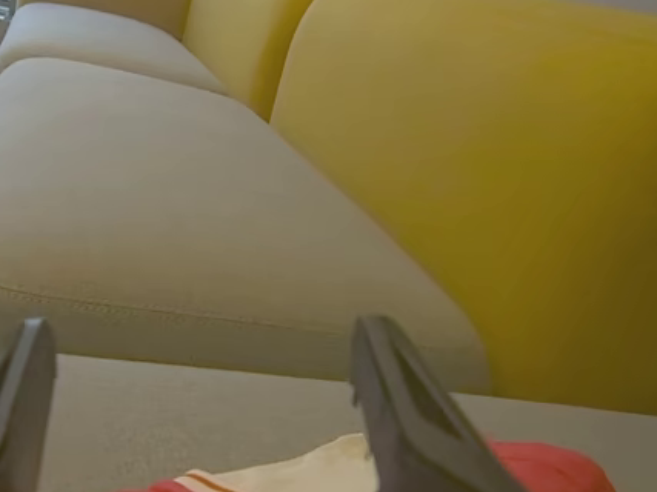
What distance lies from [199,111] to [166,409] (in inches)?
34.05

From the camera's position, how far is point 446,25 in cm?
101.6

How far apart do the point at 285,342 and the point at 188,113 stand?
636mm

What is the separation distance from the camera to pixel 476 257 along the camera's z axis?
0.843 m

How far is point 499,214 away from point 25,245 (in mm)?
483

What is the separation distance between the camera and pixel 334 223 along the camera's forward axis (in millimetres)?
897

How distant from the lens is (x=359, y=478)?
0.380 meters

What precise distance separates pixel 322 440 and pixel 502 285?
1.347ft

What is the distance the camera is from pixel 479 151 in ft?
2.872

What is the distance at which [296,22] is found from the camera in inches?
61.48

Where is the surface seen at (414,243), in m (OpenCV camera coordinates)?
(0.100, -0.004, 0.953)

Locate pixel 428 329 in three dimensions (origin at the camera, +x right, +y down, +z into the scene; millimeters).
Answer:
(89, 78, 735)

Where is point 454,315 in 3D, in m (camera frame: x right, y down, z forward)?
(0.120, 0.068, 0.780)

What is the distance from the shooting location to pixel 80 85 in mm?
1174

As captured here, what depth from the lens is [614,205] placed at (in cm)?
70.3

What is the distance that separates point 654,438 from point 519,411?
10.5cm

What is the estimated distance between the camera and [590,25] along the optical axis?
817mm
